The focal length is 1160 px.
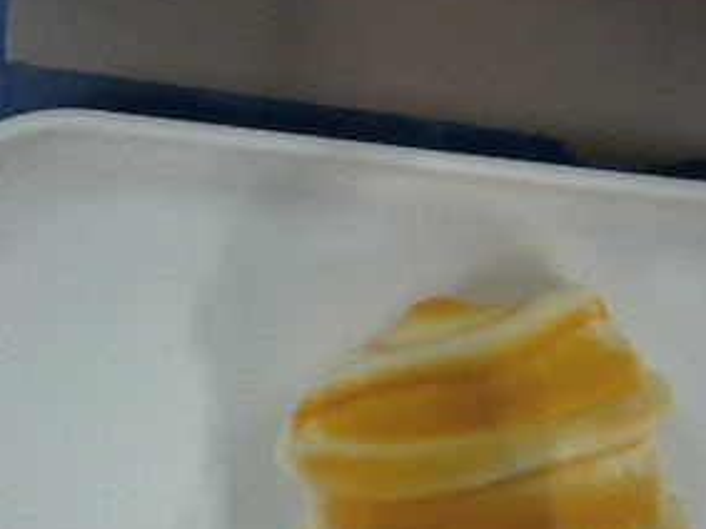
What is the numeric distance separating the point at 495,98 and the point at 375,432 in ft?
0.206

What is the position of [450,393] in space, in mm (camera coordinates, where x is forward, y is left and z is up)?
(182, -15, -20)

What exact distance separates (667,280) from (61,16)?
11.6 cm

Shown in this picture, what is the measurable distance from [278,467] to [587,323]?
0.067 m

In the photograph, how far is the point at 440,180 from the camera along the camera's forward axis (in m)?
0.203

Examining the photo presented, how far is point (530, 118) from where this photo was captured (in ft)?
0.668

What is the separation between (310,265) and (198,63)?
4.0 centimetres

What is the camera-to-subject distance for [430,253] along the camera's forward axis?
0.680 ft

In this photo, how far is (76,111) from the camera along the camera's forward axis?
0.681 feet

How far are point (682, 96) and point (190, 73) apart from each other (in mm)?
85

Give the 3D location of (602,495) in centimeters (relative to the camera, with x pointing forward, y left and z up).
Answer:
(18.1, -3.9, -3.6)

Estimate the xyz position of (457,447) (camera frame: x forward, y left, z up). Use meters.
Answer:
(0.179, -0.016, -0.029)

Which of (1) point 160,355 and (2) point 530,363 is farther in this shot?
(1) point 160,355

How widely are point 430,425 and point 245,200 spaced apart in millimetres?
54

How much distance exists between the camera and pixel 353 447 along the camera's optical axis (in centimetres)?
18.2

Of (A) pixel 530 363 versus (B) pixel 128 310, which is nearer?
(A) pixel 530 363

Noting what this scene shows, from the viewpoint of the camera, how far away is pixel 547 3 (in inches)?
7.84

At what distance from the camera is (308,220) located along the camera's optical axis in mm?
207

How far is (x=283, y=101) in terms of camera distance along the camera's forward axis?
0.205 metres

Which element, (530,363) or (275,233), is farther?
(275,233)

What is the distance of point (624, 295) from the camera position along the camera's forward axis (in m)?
0.207
